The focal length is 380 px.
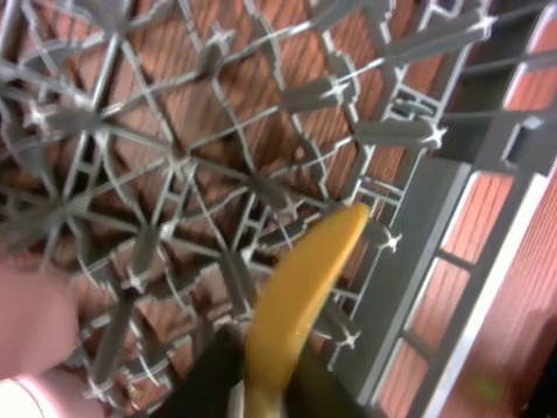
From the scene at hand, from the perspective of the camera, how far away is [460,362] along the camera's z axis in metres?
0.192

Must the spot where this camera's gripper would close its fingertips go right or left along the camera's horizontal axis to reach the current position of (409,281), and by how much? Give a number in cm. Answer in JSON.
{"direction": "right", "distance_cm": 8.4}

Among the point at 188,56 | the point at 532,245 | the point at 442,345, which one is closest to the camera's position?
the point at 442,345

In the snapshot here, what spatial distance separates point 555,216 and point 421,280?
0.171 meters

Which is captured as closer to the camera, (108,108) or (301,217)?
(108,108)

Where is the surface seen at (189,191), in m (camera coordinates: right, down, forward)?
(-0.056, -0.011, 0.234)

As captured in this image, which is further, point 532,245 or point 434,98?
point 532,245

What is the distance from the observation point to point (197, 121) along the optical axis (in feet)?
0.756

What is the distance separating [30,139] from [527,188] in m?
0.262

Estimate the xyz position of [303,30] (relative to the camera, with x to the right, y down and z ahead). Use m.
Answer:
(0.015, -0.110, 0.232)

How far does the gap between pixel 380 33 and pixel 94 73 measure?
0.172m

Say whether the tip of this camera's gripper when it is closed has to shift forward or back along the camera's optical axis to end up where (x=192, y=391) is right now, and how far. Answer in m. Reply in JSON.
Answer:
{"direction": "back", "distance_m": 0.032}

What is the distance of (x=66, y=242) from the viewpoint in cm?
22.1

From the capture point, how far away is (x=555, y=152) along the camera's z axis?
18.2 cm

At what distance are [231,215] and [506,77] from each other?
0.597 feet

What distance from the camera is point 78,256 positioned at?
0.722 feet

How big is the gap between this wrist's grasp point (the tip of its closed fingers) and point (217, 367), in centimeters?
2.4

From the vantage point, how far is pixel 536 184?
18.2cm

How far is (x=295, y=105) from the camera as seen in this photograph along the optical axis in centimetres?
23.7

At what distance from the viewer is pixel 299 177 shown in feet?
0.816

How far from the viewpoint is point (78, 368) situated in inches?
9.23

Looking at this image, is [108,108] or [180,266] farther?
[180,266]

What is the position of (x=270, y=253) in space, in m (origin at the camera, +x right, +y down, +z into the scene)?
(-0.005, 0.030, 0.254)

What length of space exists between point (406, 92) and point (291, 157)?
0.083 meters

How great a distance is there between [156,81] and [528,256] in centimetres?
31.7

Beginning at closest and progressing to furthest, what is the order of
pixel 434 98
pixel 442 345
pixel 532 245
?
pixel 442 345
pixel 434 98
pixel 532 245

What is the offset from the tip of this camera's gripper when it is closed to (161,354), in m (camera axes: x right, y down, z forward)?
(-0.071, 0.061, 0.147)
